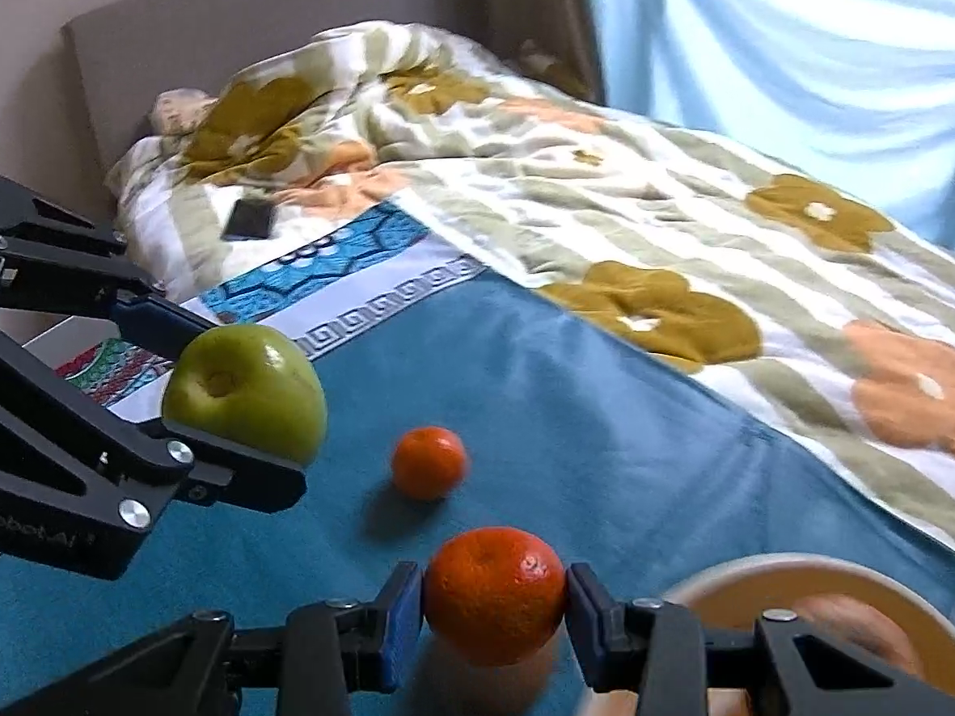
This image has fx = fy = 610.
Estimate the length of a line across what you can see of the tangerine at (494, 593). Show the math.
Real size ≈ 3.1 cm
Edges: (494, 527), (494, 666)
Size in the image = 666 - 527 = 139 px
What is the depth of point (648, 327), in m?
0.723
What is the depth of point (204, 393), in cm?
15.6
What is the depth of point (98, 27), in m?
0.824
